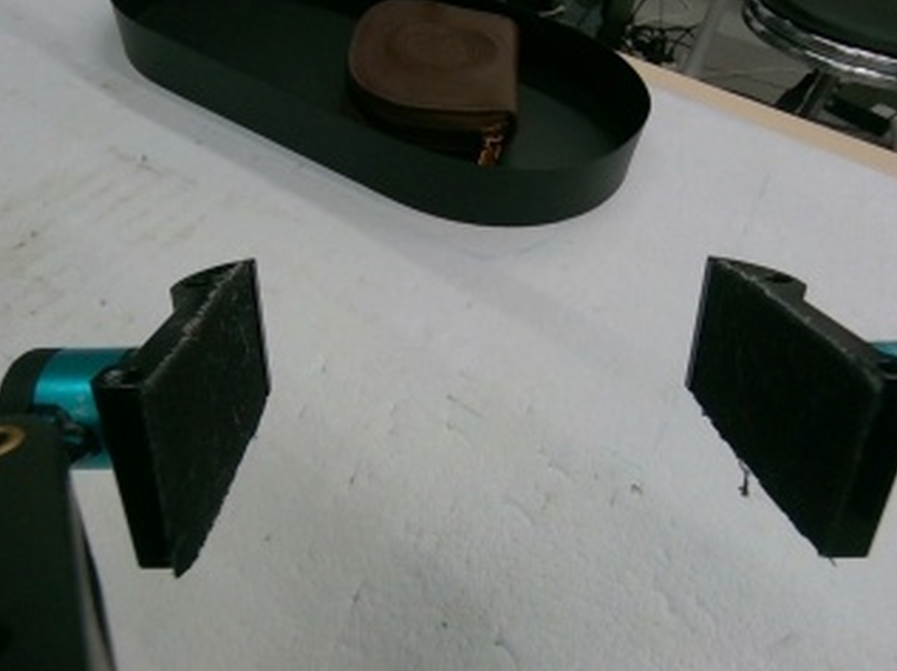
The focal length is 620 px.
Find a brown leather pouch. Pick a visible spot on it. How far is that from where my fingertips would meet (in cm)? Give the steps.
Where the fingertips would meet: at (478, 366), depth: about 11.2 cm
Brown leather pouch: at (431, 55), depth: about 29.7 cm
Ahead = object depth - fingertip depth = 29.7 - 11.2 = 18.5 cm
Right of the fingertips: about -0.8 cm
Down from the fingertips: about -14.0 cm
Distance = sqrt(ahead^2 + right^2 + down^2) = sqrt(18.5^2 + (-0.8)^2 + (-14.0)^2) = 23.2 cm
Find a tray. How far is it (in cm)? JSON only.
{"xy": [244, 49], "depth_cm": 34.2}
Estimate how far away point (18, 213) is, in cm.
23.8
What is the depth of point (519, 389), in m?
0.207
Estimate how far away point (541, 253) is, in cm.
25.4
